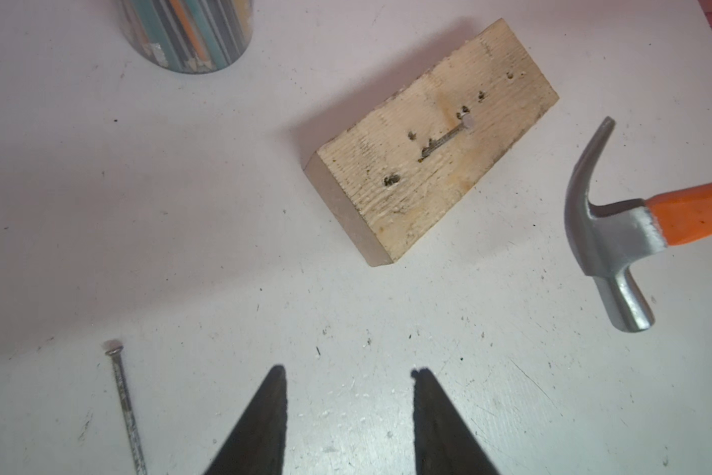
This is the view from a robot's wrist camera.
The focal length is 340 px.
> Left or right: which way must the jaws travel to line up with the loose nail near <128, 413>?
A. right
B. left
B
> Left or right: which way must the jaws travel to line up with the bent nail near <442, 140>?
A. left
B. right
B
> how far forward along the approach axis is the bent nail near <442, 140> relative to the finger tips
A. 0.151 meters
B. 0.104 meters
A
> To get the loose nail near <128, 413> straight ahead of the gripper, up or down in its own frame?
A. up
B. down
B
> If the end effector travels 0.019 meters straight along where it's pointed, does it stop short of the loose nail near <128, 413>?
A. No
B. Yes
B
